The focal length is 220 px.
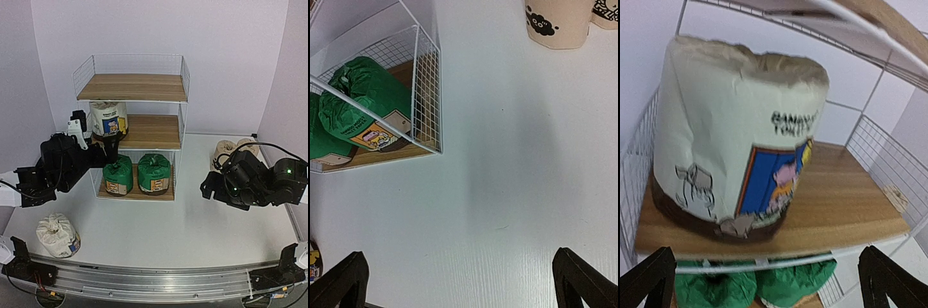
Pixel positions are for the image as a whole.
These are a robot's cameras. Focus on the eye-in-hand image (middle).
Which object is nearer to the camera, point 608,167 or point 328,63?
point 608,167

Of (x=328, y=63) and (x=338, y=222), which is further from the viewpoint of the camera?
(x=328, y=63)

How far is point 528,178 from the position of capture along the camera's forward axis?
278 mm

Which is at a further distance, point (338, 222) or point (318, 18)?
point (318, 18)

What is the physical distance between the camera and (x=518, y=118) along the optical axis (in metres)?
0.300

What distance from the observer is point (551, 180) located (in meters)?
0.267

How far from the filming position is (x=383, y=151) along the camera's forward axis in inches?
13.30

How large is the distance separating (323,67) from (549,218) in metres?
0.697

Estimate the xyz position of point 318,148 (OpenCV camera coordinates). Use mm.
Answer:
(-230, -10, 297)

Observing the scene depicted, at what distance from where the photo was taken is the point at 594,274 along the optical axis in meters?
0.066

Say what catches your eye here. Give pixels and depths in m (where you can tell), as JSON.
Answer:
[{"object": "table", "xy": [517, 192], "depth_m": 0.280}, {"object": "wire side walls", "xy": [428, 97]}]

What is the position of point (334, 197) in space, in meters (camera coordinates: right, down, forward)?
(-0.271, 0.090, 0.400)

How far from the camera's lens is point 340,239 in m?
0.371

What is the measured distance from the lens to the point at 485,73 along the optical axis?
334 mm

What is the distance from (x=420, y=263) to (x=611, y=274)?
0.274 metres

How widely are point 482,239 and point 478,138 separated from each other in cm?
14.1

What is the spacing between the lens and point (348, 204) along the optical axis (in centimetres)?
37.9

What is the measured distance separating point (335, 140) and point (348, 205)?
135mm
